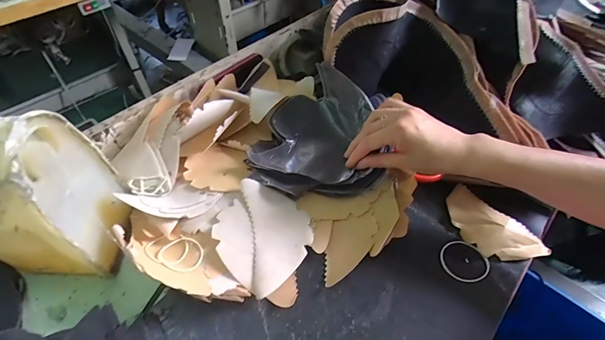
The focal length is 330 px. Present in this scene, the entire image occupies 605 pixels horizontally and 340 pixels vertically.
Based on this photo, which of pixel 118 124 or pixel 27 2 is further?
pixel 27 2

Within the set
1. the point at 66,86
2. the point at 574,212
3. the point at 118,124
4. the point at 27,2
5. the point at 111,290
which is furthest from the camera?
the point at 66,86

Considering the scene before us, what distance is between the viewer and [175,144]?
45.6 centimetres

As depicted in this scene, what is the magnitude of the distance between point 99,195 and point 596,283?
4.993 feet

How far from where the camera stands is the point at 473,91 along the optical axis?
44.3cm

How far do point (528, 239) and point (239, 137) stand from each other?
42.6cm

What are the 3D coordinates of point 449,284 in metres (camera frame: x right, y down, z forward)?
(0.175, 0.136, 0.391)

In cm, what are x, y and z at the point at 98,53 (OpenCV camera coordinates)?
(-91.0, -51.9, 146.5)

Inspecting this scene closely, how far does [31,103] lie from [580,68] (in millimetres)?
1819

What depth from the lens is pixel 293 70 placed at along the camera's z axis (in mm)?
634

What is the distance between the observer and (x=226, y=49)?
1.553 meters

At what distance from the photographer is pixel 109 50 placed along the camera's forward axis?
4.872 feet

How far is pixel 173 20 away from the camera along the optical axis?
2346mm

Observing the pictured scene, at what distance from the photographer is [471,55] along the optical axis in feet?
1.539

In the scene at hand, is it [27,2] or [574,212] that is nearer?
[574,212]

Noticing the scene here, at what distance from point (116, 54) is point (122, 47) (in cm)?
8.3

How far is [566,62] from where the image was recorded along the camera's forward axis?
1.552ft

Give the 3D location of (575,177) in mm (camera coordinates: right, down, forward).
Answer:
(281, 7, 338)

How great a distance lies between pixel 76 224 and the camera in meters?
0.376

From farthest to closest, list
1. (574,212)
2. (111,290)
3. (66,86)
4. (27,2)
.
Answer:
(66,86), (27,2), (111,290), (574,212)

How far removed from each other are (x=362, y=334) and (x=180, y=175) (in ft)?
1.020

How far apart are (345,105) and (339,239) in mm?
189
